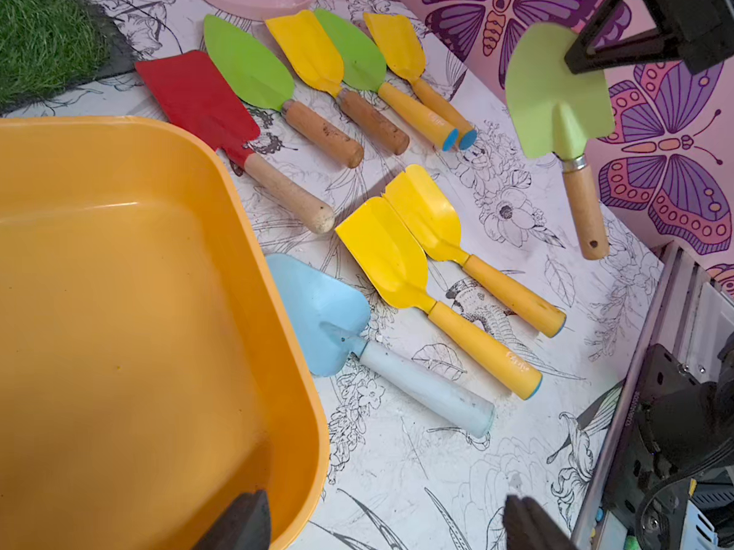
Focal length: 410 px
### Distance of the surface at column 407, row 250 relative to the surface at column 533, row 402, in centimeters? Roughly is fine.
16 centimeters

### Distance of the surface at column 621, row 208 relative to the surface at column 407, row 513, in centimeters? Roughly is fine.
52 centimeters

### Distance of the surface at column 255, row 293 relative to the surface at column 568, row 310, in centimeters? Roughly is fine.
32 centimeters

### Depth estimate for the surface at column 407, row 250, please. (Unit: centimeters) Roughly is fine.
36 centimeters

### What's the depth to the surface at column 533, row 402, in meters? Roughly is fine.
0.35 meters

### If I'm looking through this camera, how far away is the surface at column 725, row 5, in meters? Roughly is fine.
0.21 meters

